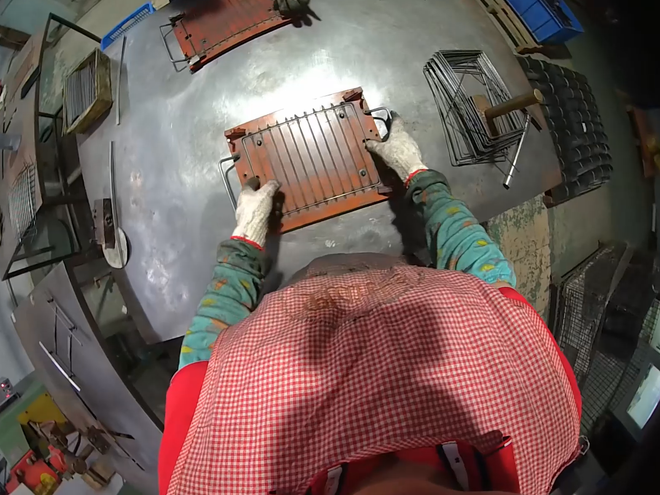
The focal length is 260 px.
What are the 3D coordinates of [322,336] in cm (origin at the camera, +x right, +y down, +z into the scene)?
(-0.5, 7.6, 21.4)

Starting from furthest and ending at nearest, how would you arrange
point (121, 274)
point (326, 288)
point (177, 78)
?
1. point (121, 274)
2. point (177, 78)
3. point (326, 288)

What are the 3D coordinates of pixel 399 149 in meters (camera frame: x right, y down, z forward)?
(0.126, -0.172, 0.425)

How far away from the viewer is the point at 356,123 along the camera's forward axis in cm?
49.7

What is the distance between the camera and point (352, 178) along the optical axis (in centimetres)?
52.0

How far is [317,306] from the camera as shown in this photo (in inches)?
9.77

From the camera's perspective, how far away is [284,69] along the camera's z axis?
47.8 cm

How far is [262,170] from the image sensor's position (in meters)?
0.502

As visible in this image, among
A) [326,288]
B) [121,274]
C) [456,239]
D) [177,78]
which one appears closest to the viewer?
[326,288]

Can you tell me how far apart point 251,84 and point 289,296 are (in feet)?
1.593

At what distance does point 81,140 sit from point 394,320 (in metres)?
0.961

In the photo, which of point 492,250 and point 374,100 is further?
point 374,100

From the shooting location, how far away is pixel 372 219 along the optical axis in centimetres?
55.0

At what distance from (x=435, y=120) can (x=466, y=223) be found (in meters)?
0.303

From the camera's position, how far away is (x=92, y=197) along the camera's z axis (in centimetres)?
51.0

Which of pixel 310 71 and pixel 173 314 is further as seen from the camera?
pixel 173 314

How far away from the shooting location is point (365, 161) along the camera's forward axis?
51.2 cm

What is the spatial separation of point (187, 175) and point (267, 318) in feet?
1.441

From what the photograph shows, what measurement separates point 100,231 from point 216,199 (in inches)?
13.88

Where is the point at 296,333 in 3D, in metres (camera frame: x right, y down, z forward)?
(-0.028, 0.075, 0.219)

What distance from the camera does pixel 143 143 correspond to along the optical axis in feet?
1.596

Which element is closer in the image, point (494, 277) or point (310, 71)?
point (494, 277)

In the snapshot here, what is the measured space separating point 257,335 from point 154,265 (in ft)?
1.606
